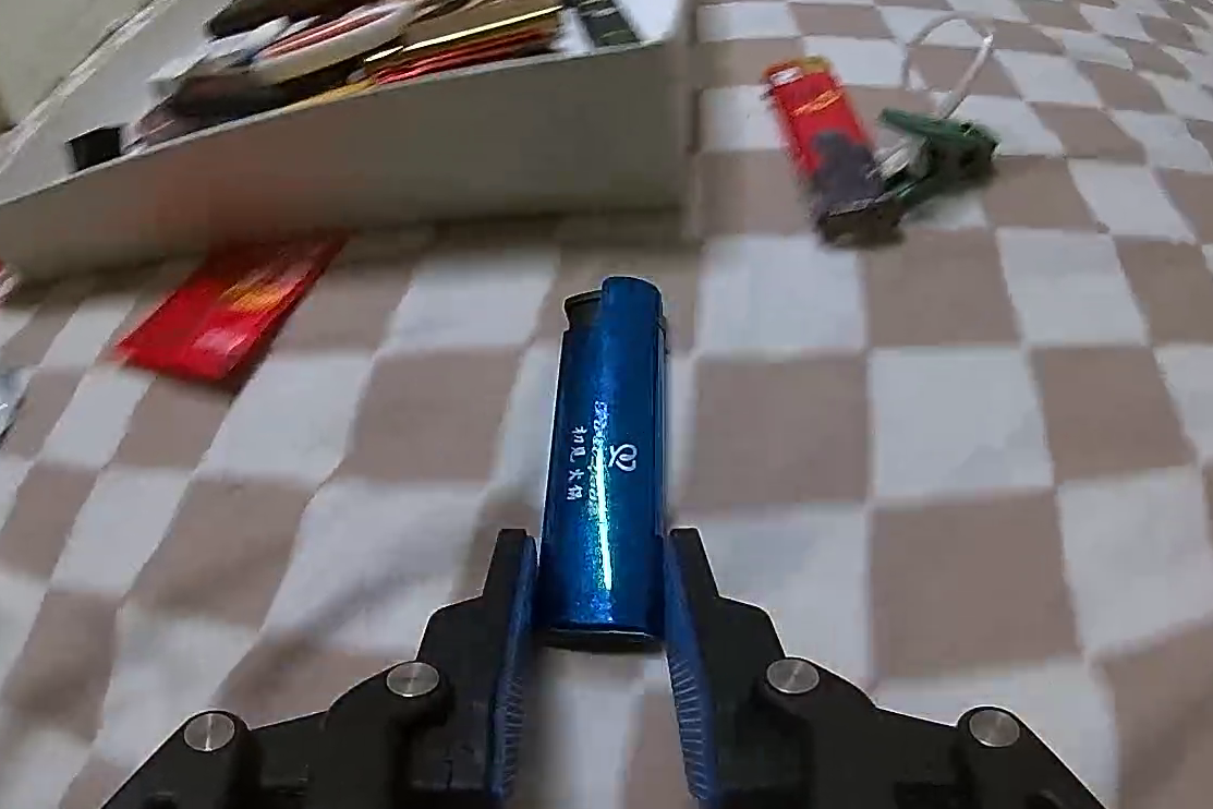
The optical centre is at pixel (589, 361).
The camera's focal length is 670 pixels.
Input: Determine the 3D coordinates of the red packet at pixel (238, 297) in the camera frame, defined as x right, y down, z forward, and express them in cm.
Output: (-10.9, -2.5, 18.0)
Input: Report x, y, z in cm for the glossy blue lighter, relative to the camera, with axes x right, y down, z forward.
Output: (0.0, 3.0, 11.0)
